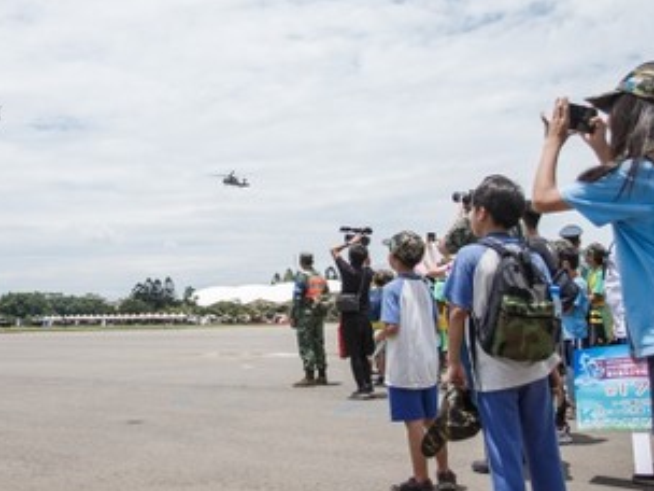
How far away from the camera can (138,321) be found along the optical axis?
77.5 metres

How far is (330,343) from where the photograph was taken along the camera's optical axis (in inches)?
1127

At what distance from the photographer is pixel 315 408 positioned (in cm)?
940

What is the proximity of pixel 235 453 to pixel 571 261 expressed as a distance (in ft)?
14.5

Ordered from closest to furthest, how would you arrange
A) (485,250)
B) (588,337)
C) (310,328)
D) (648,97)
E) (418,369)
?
(648,97)
(485,250)
(418,369)
(588,337)
(310,328)

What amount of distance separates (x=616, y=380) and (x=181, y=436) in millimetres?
4208

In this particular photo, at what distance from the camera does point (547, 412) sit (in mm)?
3897

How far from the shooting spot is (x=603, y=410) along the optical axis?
17.8ft

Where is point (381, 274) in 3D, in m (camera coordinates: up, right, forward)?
(-0.45, 0.87, 11.83)

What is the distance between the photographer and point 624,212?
2705mm

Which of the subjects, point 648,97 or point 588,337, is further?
point 588,337

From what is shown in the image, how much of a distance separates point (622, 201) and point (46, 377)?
42.0 ft

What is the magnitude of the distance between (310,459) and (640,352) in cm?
409

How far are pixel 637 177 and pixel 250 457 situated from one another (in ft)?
15.3

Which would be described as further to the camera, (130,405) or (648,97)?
(130,405)

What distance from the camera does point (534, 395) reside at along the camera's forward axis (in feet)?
12.7

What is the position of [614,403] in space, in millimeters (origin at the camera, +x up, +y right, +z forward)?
(-1124, 2057, 5433)

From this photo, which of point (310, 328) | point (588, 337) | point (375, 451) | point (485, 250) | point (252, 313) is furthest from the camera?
point (252, 313)

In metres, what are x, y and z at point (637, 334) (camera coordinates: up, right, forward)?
(-0.32, 1.13, 2.73)

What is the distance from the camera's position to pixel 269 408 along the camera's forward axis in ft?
30.8

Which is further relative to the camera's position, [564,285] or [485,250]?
[564,285]

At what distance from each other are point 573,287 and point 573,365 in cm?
177

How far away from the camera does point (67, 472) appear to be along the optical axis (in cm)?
589
